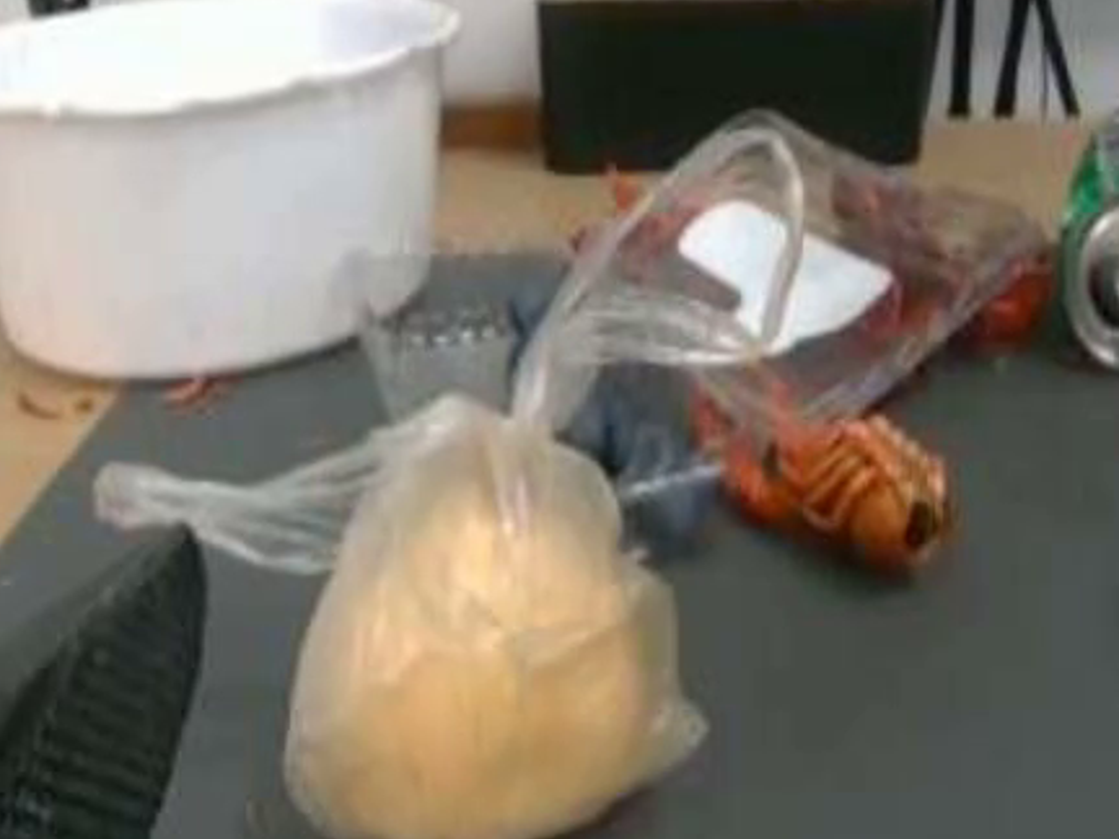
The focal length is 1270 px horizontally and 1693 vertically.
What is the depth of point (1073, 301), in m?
0.499
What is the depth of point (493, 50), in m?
0.812
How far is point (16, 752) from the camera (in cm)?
8.6
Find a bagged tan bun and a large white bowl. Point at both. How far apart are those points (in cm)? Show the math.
Bagged tan bun: pixel (483, 700), depth ≈ 26.4 cm
Large white bowl: pixel (180, 161), depth ≈ 46.8 cm
Gap across the image ≈ 17.5 cm
Depth gap = 46.8 − 26.4 = 20.4 cm
Total distance = √(gap across the image² + depth gap²) = √(17.5² + 20.4²) = 26.9 cm
